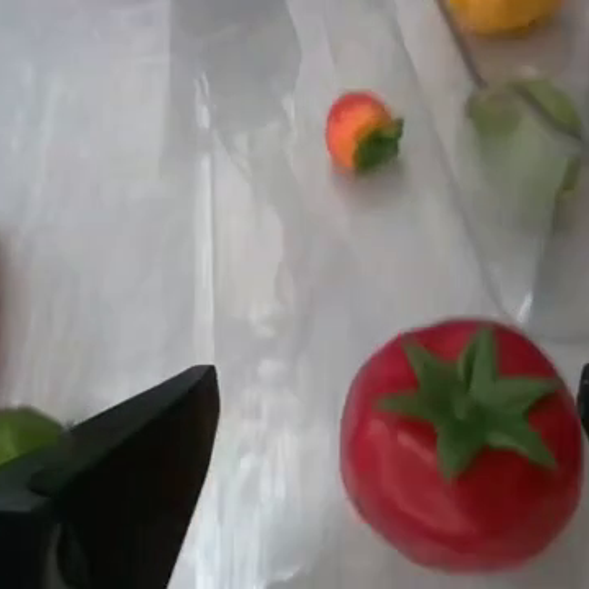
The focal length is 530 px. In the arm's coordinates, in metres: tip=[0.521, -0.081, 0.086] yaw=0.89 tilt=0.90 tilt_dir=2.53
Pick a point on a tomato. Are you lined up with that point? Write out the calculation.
Tomato: at (465, 442)
Where the gripper would land if lowered vertically: (400, 413)
Error right in the picture ≈ 0.013 m
Error up in the picture ≈ -0.007 m
Picture right, in the arm's axes = (cos(yaw), sin(yaw)) = (cos(0.89), sin(0.89)) = (0.629, 0.777)
Picture up, in the arm's axes = (-sin(yaw), cos(yaw)) = (-0.777, 0.629)
Move = error right × picture right + error up × picture up = 0.013 × (0.629, 0.777) + (-0.007) × (-0.777, 0.629) = (0.014, 0.006) m
New position = tip + move = (0.521, -0.081) + (0.014, 0.006) = (0.535, -0.075) m
Distance to move = √(0.014² + 0.006²) = 0.015 m
Lined up (within 0.02 m)? 0.015 < 0.02, so yes
